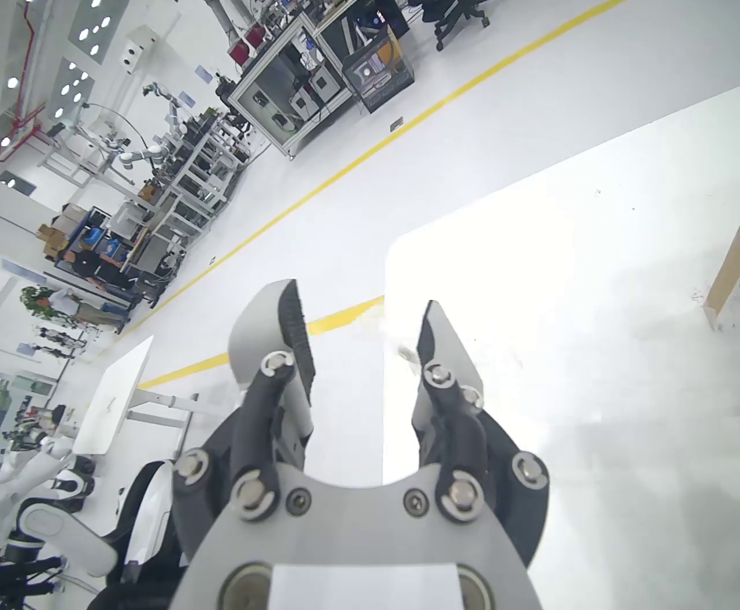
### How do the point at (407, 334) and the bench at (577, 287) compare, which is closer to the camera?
the bench at (577, 287)

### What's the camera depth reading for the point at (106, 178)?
4.1 meters

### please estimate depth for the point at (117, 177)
4.5 meters

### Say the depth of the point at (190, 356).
2.6 meters

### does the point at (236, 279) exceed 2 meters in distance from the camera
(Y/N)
Y

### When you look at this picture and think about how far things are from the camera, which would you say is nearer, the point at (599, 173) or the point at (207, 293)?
the point at (599, 173)

